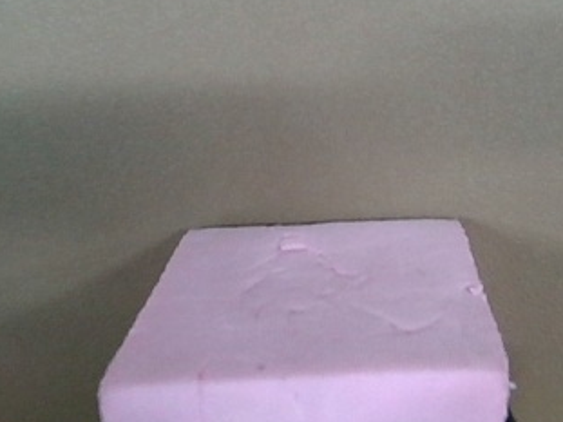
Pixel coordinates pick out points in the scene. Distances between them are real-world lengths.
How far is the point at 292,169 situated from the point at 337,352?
0.062m

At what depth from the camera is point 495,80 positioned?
0.153 m

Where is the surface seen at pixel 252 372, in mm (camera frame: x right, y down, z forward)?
(-4, 24, 109)

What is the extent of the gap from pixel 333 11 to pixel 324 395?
0.084 m

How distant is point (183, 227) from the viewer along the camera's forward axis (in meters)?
0.172

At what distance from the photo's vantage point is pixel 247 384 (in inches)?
4.25

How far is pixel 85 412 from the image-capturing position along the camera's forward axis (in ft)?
0.627

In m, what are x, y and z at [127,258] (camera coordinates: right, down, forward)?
(-0.036, 0.011, 0.177)

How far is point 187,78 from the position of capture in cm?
16.1

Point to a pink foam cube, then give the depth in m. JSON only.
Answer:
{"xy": [305, 370], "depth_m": 0.108}

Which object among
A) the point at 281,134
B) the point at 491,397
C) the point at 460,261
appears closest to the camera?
the point at 491,397

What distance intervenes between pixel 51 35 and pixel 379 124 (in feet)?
0.251

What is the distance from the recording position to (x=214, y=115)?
0.534 ft

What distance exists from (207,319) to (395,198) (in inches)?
2.31

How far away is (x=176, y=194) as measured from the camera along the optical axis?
17.0 cm

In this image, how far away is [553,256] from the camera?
16.4 cm

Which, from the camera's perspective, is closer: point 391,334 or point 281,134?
point 391,334
